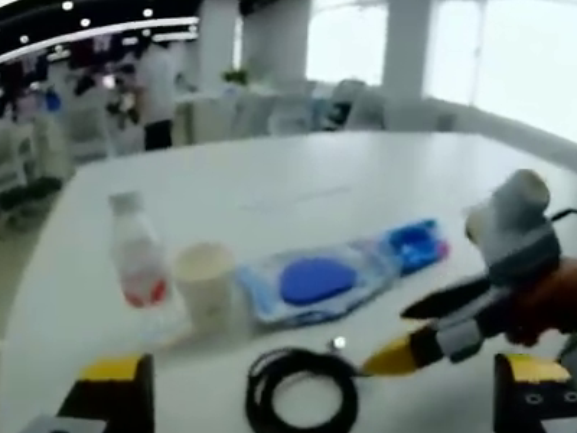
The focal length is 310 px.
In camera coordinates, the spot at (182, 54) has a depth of 508.9 cm.
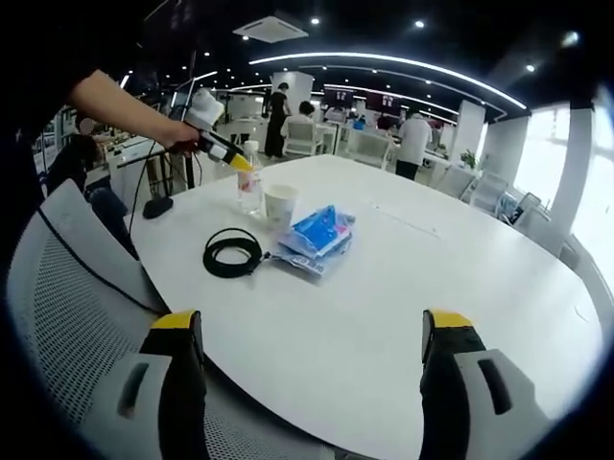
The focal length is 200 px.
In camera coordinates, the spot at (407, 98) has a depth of 448.7 cm.
